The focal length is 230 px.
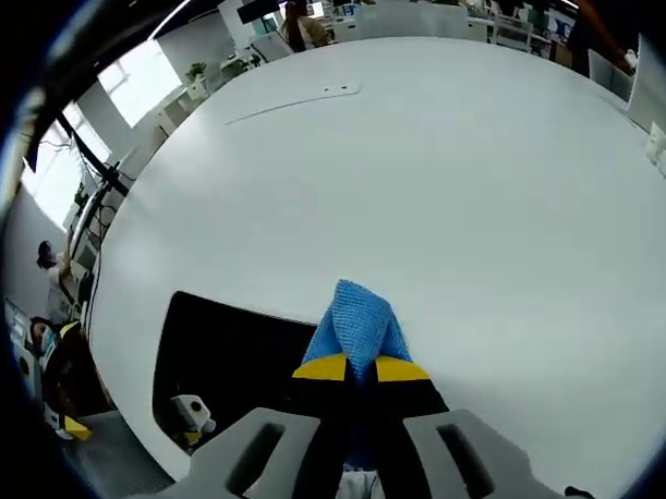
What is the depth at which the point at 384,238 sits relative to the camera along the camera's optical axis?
172mm

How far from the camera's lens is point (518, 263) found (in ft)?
0.421

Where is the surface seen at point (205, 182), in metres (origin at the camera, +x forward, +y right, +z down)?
(0.306, -0.199, -0.104)

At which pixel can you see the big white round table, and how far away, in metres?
(444, 174), 0.186 metres

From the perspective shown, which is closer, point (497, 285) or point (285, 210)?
point (497, 285)

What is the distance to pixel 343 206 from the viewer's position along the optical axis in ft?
0.650

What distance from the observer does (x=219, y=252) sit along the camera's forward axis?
0.713ft

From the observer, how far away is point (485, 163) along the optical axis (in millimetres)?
180

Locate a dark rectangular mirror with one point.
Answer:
(232,353)

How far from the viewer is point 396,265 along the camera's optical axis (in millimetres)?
158

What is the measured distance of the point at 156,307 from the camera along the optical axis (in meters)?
0.212

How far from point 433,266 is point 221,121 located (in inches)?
22.38

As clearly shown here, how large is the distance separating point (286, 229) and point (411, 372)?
0.159 metres

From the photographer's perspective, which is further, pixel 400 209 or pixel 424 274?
pixel 400 209

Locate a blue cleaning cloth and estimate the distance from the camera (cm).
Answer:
(360, 321), 10.1 cm

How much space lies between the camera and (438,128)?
22.3 cm

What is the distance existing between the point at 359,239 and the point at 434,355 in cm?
10.2

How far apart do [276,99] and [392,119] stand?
29.8 centimetres

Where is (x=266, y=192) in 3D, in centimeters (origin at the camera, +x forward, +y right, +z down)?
(24.1, -7.4, -6.3)

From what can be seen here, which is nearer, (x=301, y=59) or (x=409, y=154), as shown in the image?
(x=409, y=154)
